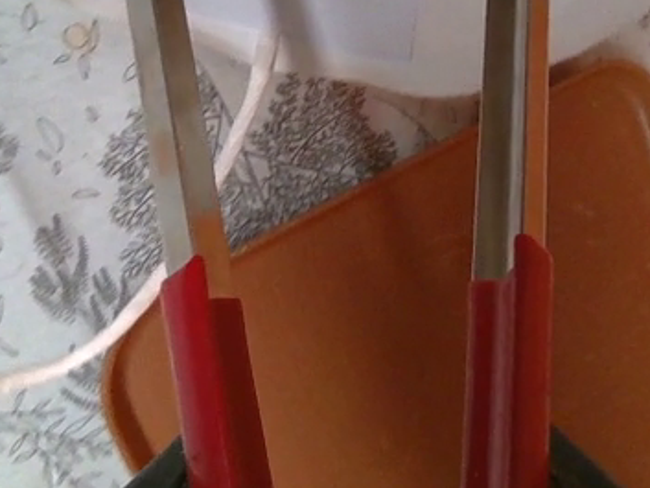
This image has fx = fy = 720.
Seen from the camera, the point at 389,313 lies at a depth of 273 mm.
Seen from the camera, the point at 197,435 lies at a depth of 75 mm.
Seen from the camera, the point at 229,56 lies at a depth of 243 mm.
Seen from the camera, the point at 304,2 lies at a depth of 251 mm.
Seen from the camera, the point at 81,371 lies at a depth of 232 mm.
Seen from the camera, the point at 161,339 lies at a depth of 237 mm.
